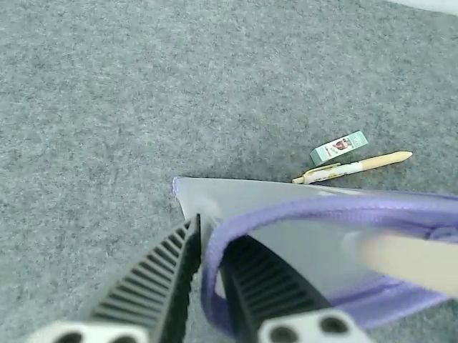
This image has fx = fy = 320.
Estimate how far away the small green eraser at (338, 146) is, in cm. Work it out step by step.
Physical size ≈ 6.0 cm
Edge pixels: (312, 158), (364, 135)
Apparent size = √((364 - 312)² + (158 - 135)²) = 57 px
Depth = focal length × physical size / apparent size = 320 × 6.0 / 57 = 33.7 cm
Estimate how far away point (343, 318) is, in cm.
7.5
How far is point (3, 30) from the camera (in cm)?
32.0
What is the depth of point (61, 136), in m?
0.30
